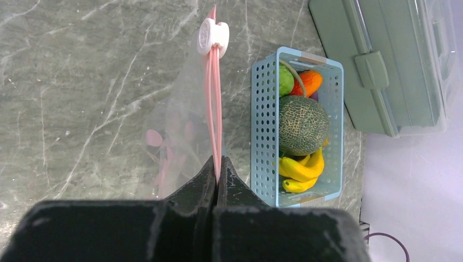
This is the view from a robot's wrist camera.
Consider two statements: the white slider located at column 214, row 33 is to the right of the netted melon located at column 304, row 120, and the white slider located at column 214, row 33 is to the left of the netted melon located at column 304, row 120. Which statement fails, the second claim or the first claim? The first claim
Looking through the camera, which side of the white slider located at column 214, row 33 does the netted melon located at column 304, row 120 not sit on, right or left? Left
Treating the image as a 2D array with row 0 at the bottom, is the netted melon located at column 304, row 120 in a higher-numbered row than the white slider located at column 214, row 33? No
